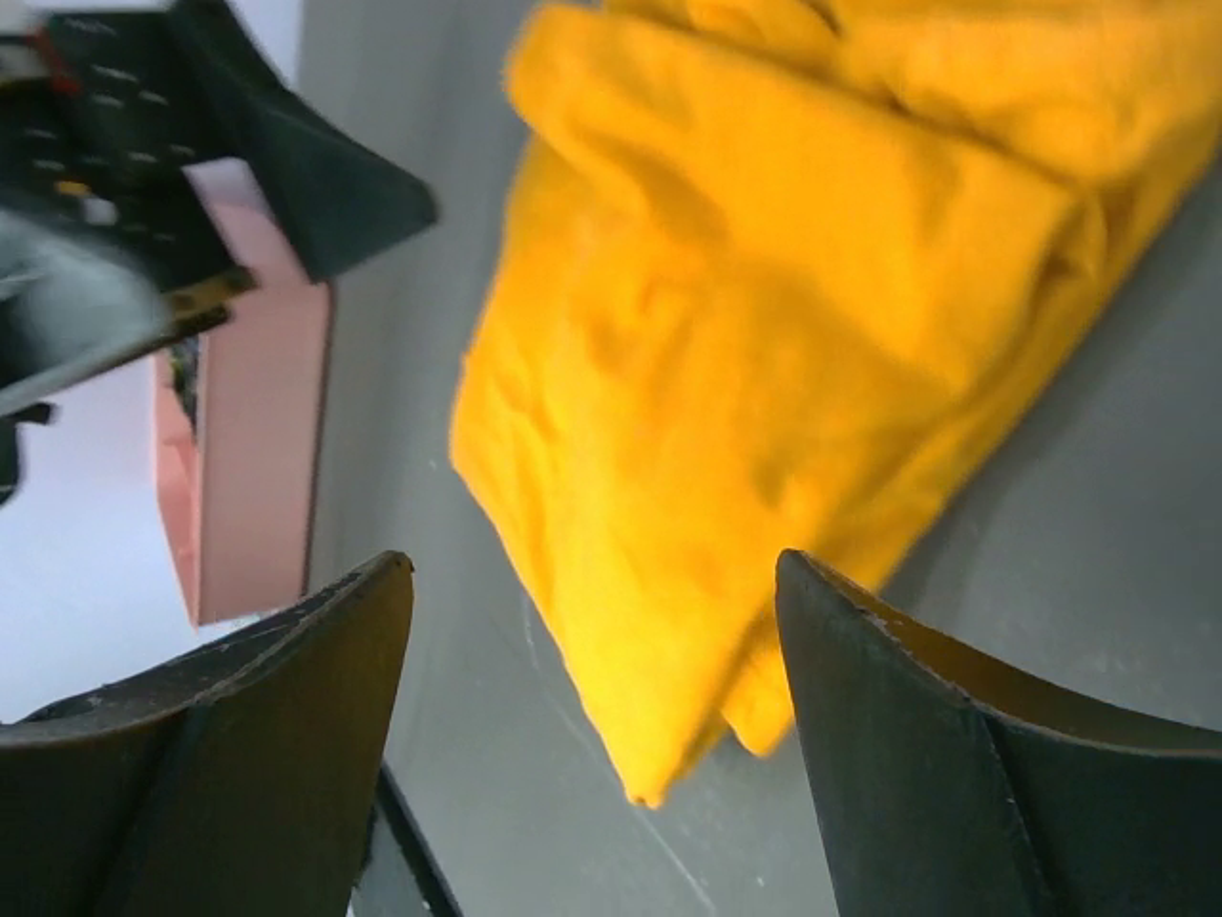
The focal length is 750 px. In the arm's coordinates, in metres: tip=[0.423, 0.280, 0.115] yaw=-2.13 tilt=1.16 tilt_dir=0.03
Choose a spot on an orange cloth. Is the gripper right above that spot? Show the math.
Orange cloth: pixel (816, 237)
Going straight down, the gripper lands at: (759, 548)
Error right in the image ≈ 0.008 m
Error up in the image ≈ 0.076 m
Image right, in the arm's axes = (cos(yaw), sin(yaw)) = (cos(-2.13), sin(-2.13)) = (-0.531, -0.848)
Image up, in the arm's axes = (-sin(yaw), cos(yaw)) = (0.848, -0.531)
Move = error right × image right + error up × image up = 0.008 × (-0.531, -0.848) + 0.076 × (0.848, -0.531) = (0.060, -0.047) m
New position = tip + move = (0.423, 0.280) + (0.060, -0.047) = (0.483, 0.233) m
Distance to move = √(0.060² + (-0.047)²) = 0.076 m
Lined up (within 0.02 m)? 0.076 ≥ 0.02, so no
